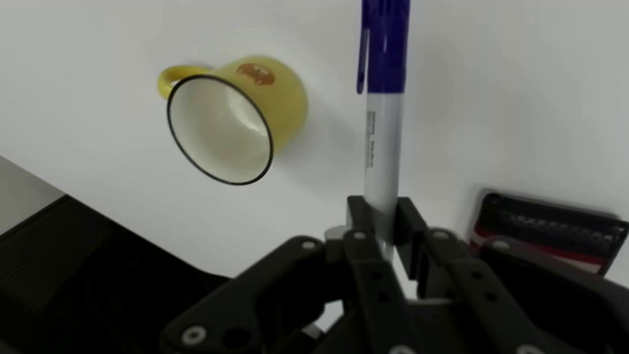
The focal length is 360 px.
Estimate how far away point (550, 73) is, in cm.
26.1
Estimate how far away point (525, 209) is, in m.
0.31
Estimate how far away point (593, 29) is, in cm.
23.8
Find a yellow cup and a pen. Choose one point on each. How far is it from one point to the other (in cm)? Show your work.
Yellow cup: at (239, 141), depth: about 33.8 cm
Pen: at (381, 113), depth: about 14.6 cm
Difference in the image plane: about 9.9 cm
Depth difference = 33.8 - 14.6 = 19.2 cm
Straight-line distance = sqrt(difference in the image plane^2 + depth difference^2) = sqrt(9.9^2 + 19.2^2) = 21.6 cm
